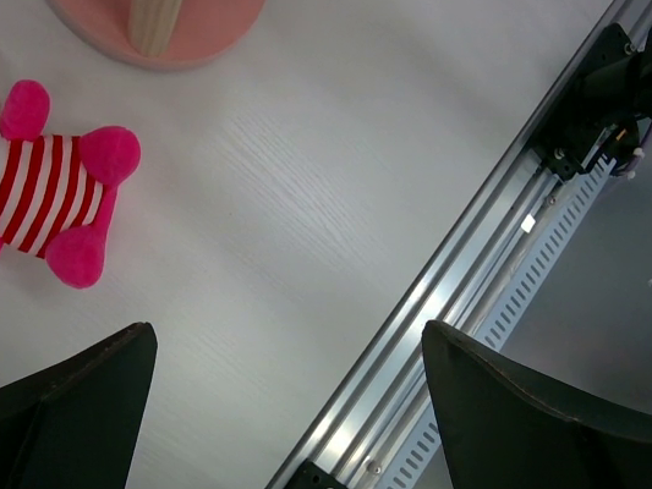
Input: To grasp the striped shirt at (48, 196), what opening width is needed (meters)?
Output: about 0.061 m
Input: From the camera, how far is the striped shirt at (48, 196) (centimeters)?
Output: about 29.8 cm
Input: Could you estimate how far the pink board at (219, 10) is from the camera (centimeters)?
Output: about 37.1 cm
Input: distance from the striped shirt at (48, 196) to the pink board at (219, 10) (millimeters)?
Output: about 199 mm
